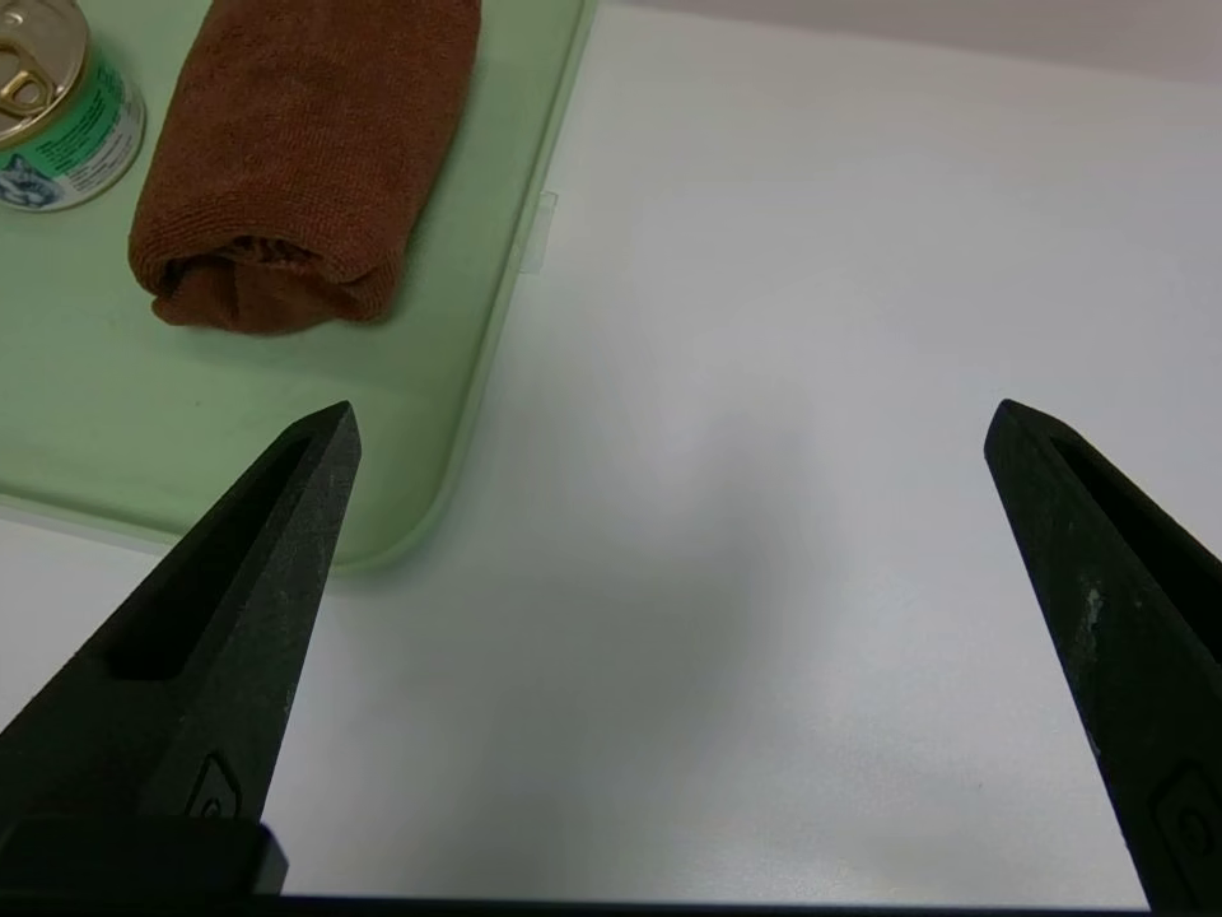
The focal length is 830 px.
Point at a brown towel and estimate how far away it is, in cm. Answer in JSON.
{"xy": [322, 80], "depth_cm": 21.2}
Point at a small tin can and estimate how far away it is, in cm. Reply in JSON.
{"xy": [0, 91], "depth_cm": 24.8}
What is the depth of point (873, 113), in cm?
27.7
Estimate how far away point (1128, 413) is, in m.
0.241
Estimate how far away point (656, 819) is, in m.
0.213
